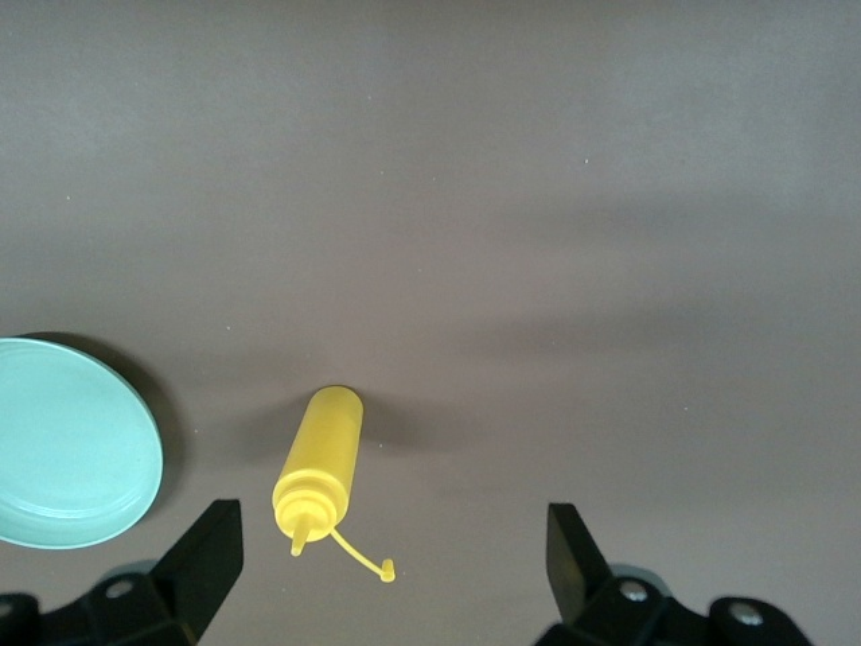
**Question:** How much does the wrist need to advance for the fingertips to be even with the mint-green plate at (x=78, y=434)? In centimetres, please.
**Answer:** Roughly 27.8 centimetres

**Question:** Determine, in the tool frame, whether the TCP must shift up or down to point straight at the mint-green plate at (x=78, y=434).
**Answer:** Down

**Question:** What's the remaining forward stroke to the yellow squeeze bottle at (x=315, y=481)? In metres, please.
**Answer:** Roughly 0.155 metres

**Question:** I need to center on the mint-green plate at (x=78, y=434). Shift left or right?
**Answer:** Left

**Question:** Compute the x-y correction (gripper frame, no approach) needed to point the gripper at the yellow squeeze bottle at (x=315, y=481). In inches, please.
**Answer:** Left 2.4 inches; down 2.2 inches

